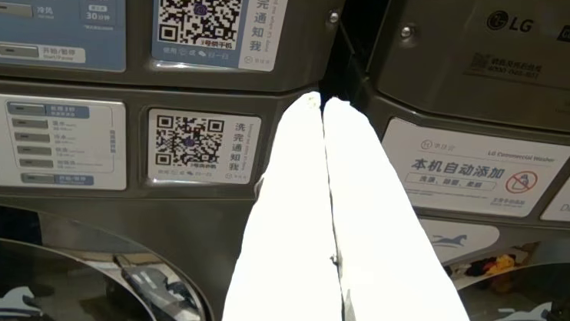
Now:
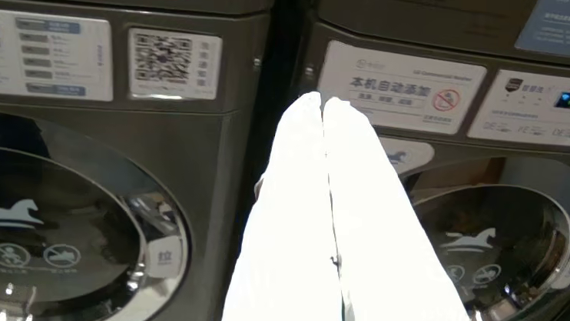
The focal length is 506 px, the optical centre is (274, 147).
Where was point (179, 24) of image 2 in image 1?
[211, 104]
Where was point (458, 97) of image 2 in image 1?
[535, 178]
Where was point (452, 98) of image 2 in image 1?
[529, 180]
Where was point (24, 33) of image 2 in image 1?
[19, 118]
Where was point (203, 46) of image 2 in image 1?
[239, 127]
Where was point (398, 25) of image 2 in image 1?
[476, 104]
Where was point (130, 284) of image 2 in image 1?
out of view
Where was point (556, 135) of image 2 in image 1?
out of view
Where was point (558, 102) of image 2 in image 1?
out of view
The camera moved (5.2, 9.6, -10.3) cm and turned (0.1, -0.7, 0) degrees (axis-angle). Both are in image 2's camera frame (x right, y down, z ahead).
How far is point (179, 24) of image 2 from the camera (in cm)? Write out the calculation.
In image 1: (211, 104)
Lens distortion: small
Corrected for the turn = (211, 104) rotated by (-0.1, 0.7, 0) degrees = (217, 105)
Shift in y = 105 - 24 = 81 px
Pixels from centre = 105 - 147 = -42 px
Depth = (focal length * move down - pixels from centre * move ahead) / shift = (506 * 9.6 - (-42) * (-10.3)) / 81 = (4857.6 - 432.6) / 81 = 4425 / 81 = 54.6 cm
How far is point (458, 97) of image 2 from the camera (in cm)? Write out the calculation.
In image 1: (535, 178)
Lens distortion: small
Corrected for the turn = (535, 178) rotated by (-0.1, 0.7, 0) degrees = (543, 179)
Shift in x = 543 - 458 = 85 px
Pixels from centre = 543 - 274 = 269 px
Depth = (focal length * move right - pixels from centre * move ahead) / shift = (506 * 5.2 - 269 * (-10.3)) / 85 = (2631.2 - (-2770.7)) / 85 = 5401.9 / 85 = 63.6 cm
